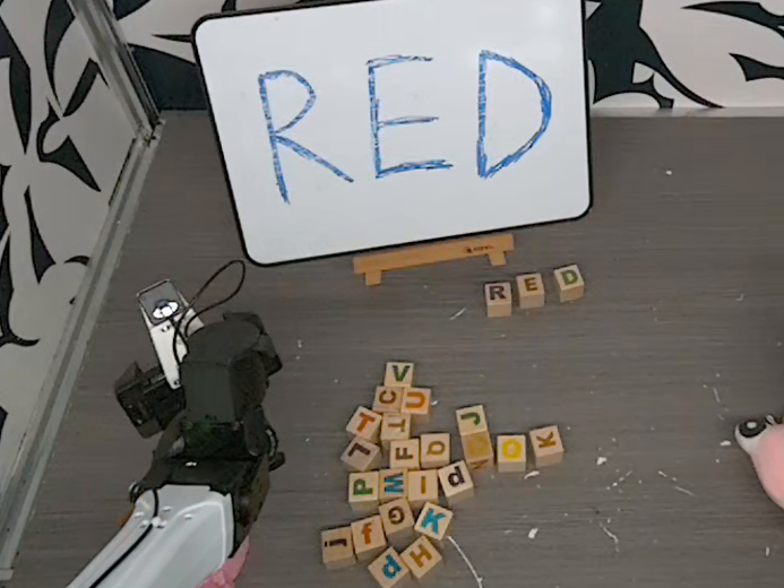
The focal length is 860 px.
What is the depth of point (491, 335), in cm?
101.0
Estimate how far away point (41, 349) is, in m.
1.022
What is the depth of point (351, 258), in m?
1.009
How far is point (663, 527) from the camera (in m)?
0.874
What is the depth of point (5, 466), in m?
0.947
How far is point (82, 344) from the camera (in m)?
1.042
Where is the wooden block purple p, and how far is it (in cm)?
(456, 483), 86.6 cm
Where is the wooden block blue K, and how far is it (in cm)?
(433, 520), 84.1 cm
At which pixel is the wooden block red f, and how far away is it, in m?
(368, 536), 0.835 m
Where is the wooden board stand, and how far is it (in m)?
(372, 266), 1.002 m
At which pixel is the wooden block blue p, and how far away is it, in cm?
(388, 567), 81.7 cm
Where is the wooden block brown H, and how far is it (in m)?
(420, 556), 0.819 m
